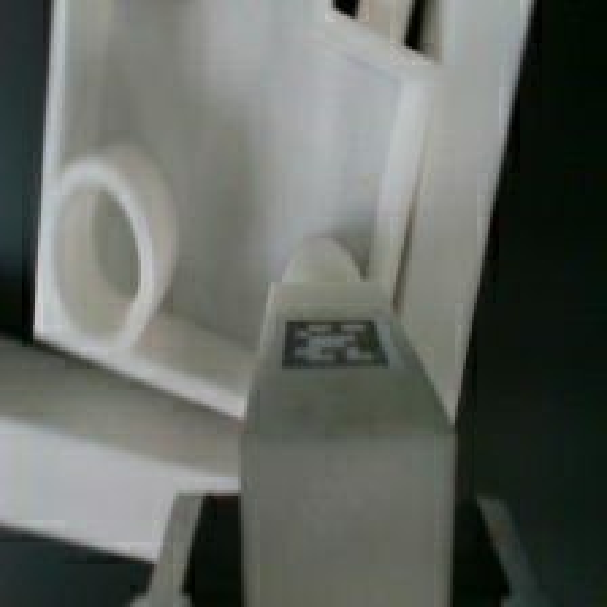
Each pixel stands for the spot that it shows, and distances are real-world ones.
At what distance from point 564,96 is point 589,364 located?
0.057 metres

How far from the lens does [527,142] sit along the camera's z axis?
14.7cm

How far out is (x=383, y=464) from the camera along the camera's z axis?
0.208ft

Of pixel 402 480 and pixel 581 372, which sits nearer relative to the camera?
pixel 402 480

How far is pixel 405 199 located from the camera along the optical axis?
0.124 m

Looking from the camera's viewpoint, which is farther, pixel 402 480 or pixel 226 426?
pixel 226 426

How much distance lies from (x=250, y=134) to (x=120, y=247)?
0.049m

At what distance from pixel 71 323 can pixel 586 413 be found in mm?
182

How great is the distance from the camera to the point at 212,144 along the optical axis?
5.72 inches

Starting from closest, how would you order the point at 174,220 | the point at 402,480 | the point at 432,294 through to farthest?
the point at 402,480 < the point at 432,294 < the point at 174,220

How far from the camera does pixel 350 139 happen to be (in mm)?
145

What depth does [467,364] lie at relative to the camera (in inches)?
6.29

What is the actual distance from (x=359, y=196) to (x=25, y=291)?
12.0 cm

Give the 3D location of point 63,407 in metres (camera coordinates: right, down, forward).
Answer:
(-0.078, 0.020, 0.138)

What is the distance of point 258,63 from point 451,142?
0.063 m

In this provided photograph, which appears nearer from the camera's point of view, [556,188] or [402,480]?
[402,480]

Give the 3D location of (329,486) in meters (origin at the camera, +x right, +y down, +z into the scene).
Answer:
(0.003, 0.016, 0.063)

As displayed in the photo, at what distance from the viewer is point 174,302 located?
6.04 inches

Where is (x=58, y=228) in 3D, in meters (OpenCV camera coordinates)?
(-0.072, -0.011, 0.125)

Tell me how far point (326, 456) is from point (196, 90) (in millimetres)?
103

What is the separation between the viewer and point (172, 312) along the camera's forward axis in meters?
0.154

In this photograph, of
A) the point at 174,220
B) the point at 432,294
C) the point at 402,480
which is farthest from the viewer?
the point at 174,220

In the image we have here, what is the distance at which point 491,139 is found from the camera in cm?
11.8
